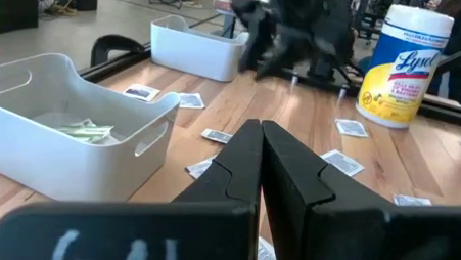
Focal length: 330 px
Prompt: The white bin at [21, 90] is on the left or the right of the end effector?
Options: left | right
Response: left

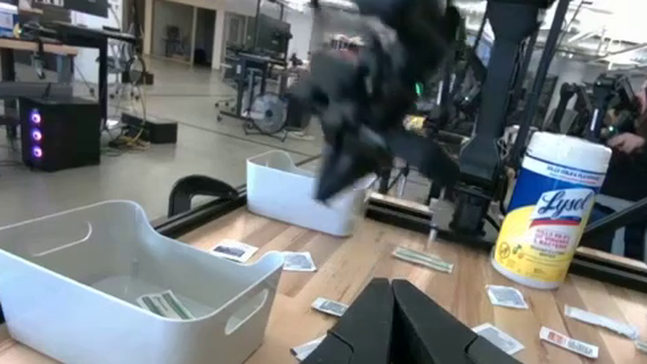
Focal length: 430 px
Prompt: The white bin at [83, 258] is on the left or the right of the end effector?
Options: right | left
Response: left

